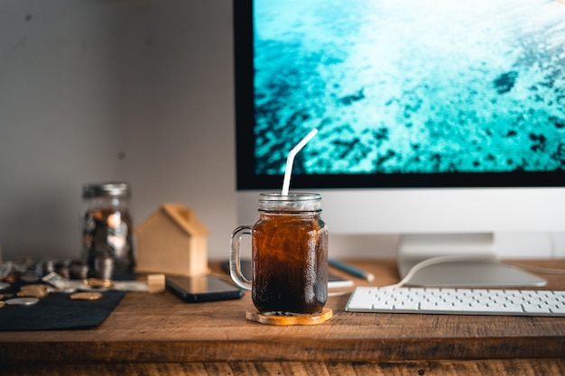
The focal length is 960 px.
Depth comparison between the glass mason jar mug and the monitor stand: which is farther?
the monitor stand
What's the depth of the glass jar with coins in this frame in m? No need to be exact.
1.3 meters
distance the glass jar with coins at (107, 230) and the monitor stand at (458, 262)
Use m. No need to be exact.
0.5 meters
